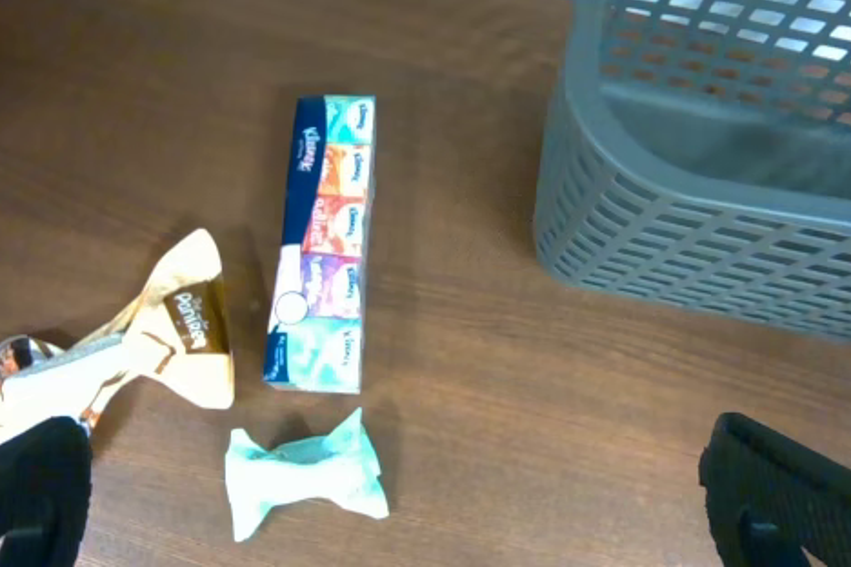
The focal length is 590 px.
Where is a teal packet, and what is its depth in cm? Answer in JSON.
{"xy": [320, 467], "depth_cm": 43.3}
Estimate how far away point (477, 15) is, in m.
0.675
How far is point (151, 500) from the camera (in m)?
0.462
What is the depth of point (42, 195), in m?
0.552
